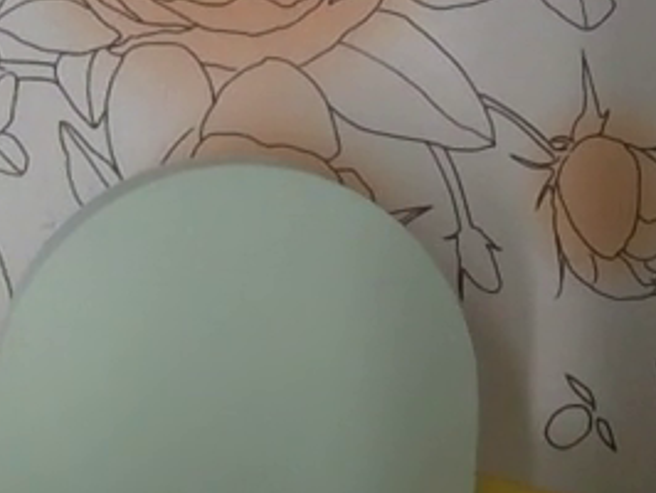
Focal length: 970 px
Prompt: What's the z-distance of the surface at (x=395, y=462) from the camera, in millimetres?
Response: 82 mm

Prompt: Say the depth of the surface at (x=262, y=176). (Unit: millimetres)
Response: 80 mm

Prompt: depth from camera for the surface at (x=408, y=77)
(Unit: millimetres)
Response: 103 mm

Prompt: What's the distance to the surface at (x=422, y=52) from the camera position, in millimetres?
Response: 103 mm

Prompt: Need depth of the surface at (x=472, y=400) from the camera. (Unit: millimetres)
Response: 86 mm

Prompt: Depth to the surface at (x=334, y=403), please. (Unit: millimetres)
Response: 80 mm

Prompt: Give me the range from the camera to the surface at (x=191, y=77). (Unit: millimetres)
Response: 97 mm

